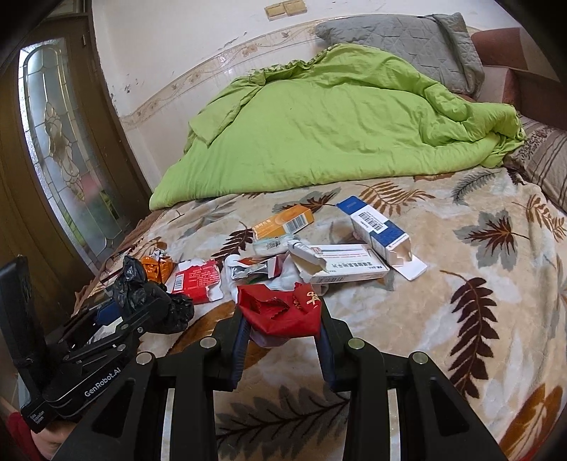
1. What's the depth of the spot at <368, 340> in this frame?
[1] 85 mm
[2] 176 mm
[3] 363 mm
[2] 176 mm
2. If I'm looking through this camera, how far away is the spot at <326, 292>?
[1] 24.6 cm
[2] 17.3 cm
[1] 24.6 cm
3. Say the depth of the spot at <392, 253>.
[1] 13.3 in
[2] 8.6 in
[2] 8.6 in
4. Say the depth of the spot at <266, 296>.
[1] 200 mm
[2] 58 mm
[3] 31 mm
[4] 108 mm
[4] 108 mm
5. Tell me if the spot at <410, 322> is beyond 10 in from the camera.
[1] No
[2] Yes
[1] No
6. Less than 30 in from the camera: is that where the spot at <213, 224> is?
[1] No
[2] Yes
[2] Yes
